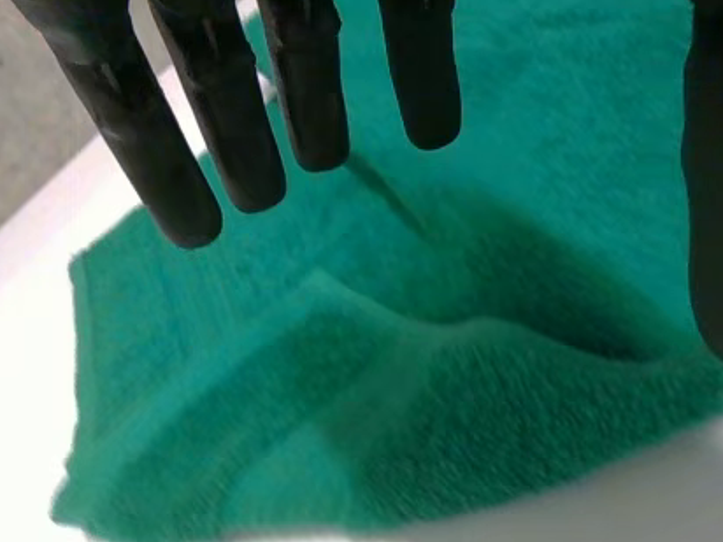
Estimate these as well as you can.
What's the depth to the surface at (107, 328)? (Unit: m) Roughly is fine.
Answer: 0.37 meters.
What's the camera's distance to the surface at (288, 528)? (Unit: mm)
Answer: 211 millimeters.
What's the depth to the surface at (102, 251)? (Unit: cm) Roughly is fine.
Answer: 44 centimeters.
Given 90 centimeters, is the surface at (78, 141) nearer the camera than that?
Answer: Yes.
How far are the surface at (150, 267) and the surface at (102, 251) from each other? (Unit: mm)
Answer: 69 millimeters.
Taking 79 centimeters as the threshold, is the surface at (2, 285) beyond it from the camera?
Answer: No.
